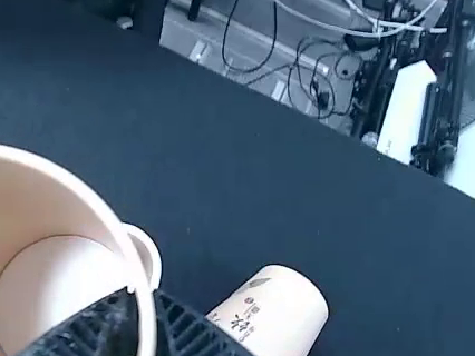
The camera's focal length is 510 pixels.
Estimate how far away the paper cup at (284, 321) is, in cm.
29.1
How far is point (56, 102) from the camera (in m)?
0.384
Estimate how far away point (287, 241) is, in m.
0.383
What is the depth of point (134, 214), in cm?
36.6
